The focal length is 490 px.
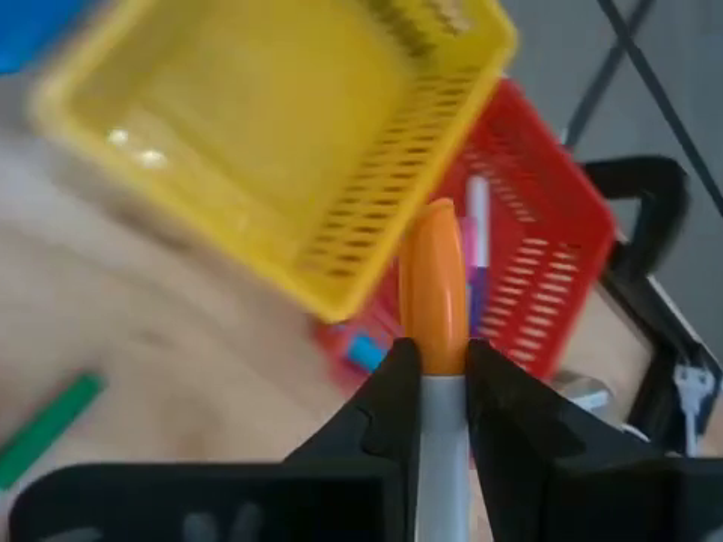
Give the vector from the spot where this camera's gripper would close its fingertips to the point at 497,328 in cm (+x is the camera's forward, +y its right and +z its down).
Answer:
(16.4, 5.9, 1.4)

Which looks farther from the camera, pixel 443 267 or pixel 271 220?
pixel 271 220

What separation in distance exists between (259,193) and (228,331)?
2.44 inches

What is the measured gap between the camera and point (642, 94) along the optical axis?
1.77 m

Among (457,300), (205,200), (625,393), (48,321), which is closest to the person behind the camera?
(457,300)

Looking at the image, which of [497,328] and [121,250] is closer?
[121,250]

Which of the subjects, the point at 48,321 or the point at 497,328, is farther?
the point at 497,328

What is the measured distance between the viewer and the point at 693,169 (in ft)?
6.48

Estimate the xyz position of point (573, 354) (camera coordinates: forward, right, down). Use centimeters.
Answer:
(33.5, 14.9, 5.9)

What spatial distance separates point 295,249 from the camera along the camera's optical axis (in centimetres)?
22.6

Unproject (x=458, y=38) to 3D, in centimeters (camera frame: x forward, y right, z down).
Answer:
(22.2, 4.5, -10.7)

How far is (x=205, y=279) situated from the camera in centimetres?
21.1

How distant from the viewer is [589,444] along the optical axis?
0.196 ft

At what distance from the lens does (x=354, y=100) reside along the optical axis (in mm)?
235

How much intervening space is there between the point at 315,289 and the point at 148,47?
0.333 ft

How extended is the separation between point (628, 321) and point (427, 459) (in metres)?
0.33

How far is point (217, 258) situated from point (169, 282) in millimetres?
21

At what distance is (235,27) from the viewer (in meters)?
0.21

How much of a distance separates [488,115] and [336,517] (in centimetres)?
22.6

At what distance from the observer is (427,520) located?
0.310 ft

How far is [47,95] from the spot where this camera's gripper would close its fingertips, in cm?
12.2

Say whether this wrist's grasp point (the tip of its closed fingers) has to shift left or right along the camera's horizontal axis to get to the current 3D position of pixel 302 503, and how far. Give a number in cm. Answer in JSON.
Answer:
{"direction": "left", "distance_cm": 2.3}

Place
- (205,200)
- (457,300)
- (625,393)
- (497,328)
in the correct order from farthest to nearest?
1. (625,393)
2. (497,328)
3. (205,200)
4. (457,300)

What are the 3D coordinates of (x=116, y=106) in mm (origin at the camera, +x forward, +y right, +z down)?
(182, -88, -60)

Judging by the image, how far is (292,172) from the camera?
224 millimetres

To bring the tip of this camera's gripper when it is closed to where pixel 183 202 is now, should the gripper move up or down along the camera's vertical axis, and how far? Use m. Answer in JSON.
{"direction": "up", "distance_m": 0.039}
